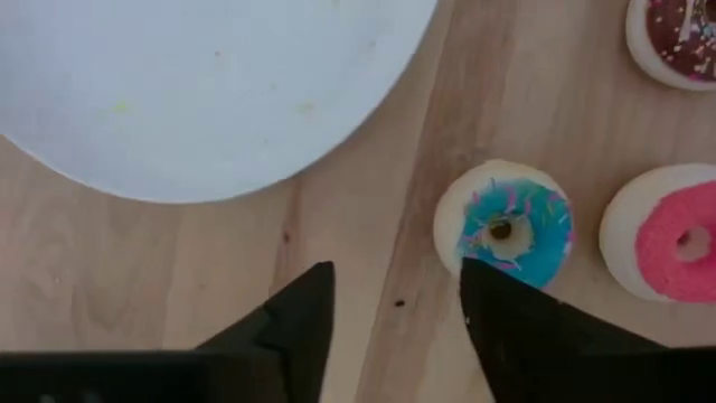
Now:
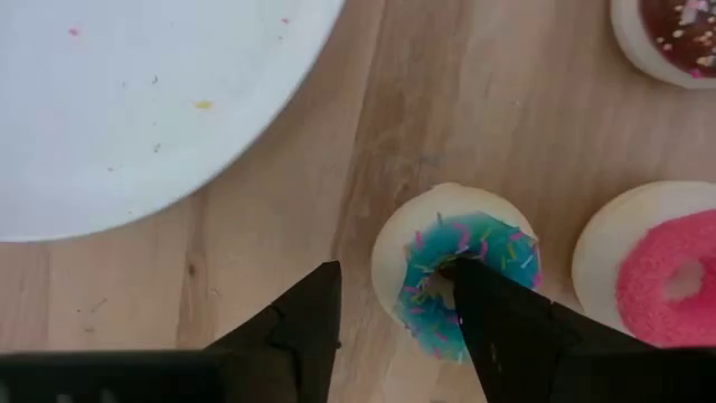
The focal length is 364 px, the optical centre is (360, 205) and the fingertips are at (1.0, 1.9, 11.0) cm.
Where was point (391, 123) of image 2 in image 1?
[449, 123]
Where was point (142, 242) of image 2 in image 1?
[248, 215]
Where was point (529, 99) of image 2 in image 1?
[561, 101]
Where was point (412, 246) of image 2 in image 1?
[470, 203]
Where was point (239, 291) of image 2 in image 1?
[323, 256]
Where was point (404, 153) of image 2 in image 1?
[460, 146]
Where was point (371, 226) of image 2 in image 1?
[433, 203]
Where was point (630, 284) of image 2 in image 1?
[647, 244]
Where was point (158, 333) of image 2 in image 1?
[255, 288]
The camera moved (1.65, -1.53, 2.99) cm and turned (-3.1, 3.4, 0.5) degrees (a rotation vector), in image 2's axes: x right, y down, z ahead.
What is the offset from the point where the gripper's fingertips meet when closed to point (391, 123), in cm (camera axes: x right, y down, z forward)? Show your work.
In image 1: (449, 123)
Lens distortion: small
Without the rotation = (449, 123) rotated by (3.1, -3.4, -0.5) degrees = (427, 103)
Disparity in x = 427 - 391 = 36 px
Pixels from centre = 427 - 360 = 67 px
Depth = (focal length · move right - pixels from centre · move ahead) / disparity = (364 · 1.65 - 67 · 2.99) / 36 = (600.6 - 200.33) / 36 = 400.27 / 36 = 11.1 cm
Right of the camera = (x - centre x) · depth / focal length = (391 - 360) · 11.1 / 364 = 0.9 cm
Down from the camera = (y - centre y) · depth / focal length = (123 - 205) · 11.1 / 364 = -2.5 cm
Offset = (right, down, depth) - fingertips = (0.9, -2.5, 11.1) - (1.0, 1.9, 11.0) = (-0.1, -4.4, 0.1) cm
Between the fingers? no
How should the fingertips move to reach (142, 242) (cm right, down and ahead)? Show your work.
In image 1: (248, 215)
Lens distortion: small
Without the rotation = (248, 215) rotated by (3.1, -3.4, -0.5) degrees = (224, 196)
Disparity in x = 224 - 142 = 82 px
Pixels from centre = 224 - 360 = -136 px
Depth = (focal length · move right - pixels from centre · move ahead) / disparity = (364 · 1.65 - (-136) · 2.99) / 82 = (600.6 - (-406.64)) / 82 = 1007.24 / 82 = 12.3 cm
Right of the camera = (x - centre x) · depth / focal length = (142 - 360) · 12.3 / 364 = -7.4 cm
Down from the camera = (y - centre y) · depth / focal length = (242 - 205) · 12.3 / 364 = 1.3 cm
Offset = (right, down, depth) - fingertips = (-7.4, 1.3, 12.3) - (1.0, 1.9, 11.0) = (-8.4, -0.6, 1.3) cm
Between the fingers? no
